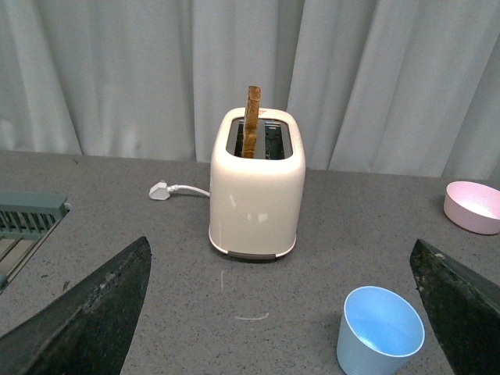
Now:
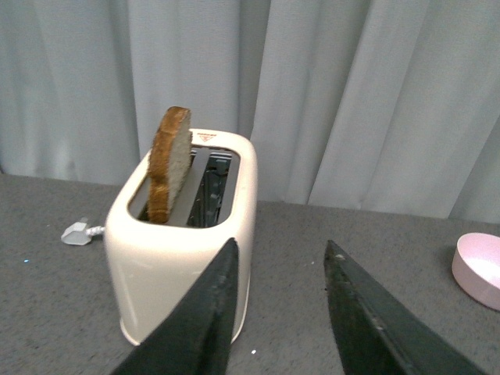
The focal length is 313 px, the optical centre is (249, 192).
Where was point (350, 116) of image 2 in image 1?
[361, 95]
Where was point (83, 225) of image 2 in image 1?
[165, 184]
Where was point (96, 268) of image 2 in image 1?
[179, 213]
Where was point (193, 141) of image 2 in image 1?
hidden
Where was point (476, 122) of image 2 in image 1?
[458, 96]
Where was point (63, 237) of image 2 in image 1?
[150, 193]
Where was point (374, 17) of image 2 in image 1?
[378, 21]
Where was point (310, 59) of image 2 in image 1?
[330, 54]
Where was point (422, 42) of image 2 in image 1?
[414, 37]
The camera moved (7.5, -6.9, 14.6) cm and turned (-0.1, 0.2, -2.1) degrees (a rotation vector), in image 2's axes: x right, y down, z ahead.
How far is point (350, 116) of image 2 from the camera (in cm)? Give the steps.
Same point in image 1: (361, 95)
Lens distortion: small
With the camera's turn undone = (361, 95) rotated by (0.1, -0.2, 2.1) degrees = (363, 99)
Disparity in y = 99 - 116 = -17 px
Pixels from centre = 99 - 192 = -93 px
Depth = (focal length * move down - pixels from centre * move ahead) / disparity = (313 * (-6.9) - (-93) * 14.6) / (-17) = (-2159.7 - (-1357.8)) / (-17) = -801.9 / (-17) = 47.2 cm
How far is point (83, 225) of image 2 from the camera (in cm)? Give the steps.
Same point in image 1: (165, 184)
Lens distortion: small
With the camera's turn undone = (165, 184) rotated by (0.1, -0.2, 2.1) degrees = (164, 180)
Disparity in x = 164 - 83 = 81 px
Pixels from centre = 164 - 249 = -85 px
Depth = (focal length * move right - pixels from centre * move ahead) / disparity = (313 * 7.5 - (-85) * 14.6) / 81 = (2347.5 - (-1241)) / 81 = 3588.5 / 81 = 44.3 cm
